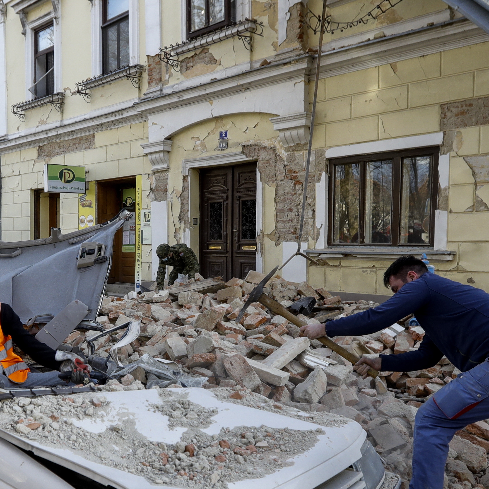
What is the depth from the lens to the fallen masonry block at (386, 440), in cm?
337.1
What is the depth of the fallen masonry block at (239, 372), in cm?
387.5
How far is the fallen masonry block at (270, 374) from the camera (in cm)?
393.4
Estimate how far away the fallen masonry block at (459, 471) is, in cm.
333.0
